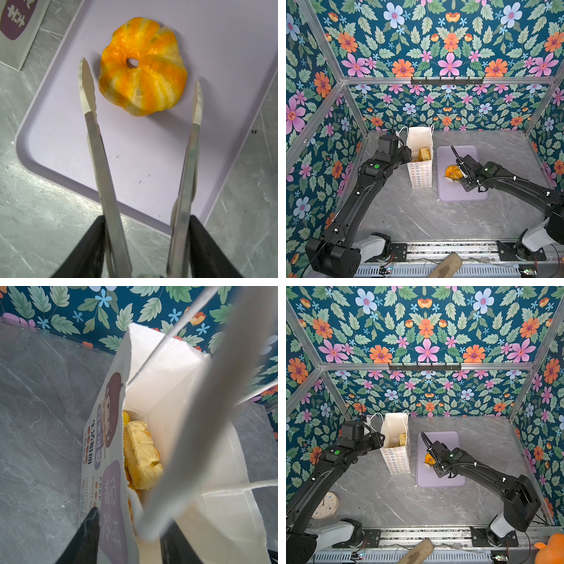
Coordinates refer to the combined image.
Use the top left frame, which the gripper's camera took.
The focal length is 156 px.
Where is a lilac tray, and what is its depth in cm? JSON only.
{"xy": [225, 72], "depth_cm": 22.7}
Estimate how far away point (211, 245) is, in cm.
7.0
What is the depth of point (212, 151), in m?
0.23
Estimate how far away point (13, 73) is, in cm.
19.1
